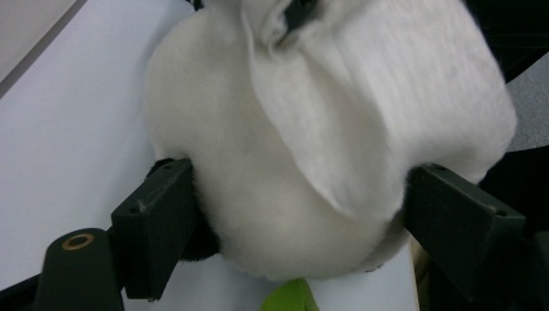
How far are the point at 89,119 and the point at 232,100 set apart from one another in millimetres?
143

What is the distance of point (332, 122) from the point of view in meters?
0.071

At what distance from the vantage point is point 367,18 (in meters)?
0.081

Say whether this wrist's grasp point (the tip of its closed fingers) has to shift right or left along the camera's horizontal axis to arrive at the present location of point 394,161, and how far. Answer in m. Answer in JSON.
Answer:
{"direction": "right", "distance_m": 0.025}

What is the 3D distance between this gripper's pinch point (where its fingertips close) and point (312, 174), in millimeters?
40

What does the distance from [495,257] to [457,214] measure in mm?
12

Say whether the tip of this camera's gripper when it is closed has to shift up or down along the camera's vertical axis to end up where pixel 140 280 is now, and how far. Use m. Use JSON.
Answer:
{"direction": "down", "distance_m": 0.022}

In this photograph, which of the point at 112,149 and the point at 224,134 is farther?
the point at 112,149

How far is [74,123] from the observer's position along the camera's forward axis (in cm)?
18.4

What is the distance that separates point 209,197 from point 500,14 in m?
0.341

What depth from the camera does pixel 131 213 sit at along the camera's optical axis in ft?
0.211

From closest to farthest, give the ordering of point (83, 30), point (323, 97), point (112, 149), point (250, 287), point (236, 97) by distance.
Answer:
point (323, 97) → point (236, 97) → point (250, 287) → point (112, 149) → point (83, 30)

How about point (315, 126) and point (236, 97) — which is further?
point (236, 97)

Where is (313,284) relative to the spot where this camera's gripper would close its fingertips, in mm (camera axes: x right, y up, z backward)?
(13, -65, -44)

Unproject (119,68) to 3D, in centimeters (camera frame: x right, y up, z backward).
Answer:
(-11.8, 6.7, -21.2)

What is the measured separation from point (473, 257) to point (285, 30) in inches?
3.10

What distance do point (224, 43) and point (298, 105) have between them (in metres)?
0.029

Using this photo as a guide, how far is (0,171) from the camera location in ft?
0.533

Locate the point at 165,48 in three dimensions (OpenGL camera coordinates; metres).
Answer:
(-0.037, 0.036, -0.094)

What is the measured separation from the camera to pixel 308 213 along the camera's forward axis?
0.080 meters

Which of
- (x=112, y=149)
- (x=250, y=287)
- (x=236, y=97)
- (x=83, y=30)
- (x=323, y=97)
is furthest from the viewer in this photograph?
(x=83, y=30)

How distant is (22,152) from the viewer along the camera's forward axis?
0.170 meters

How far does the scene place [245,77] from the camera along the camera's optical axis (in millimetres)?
91

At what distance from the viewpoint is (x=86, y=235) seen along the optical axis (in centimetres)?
6.4

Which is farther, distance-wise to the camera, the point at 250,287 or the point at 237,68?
the point at 250,287

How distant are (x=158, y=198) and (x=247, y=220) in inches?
1.03

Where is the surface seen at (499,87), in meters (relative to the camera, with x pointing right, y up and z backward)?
(0.069, 0.021, -0.085)
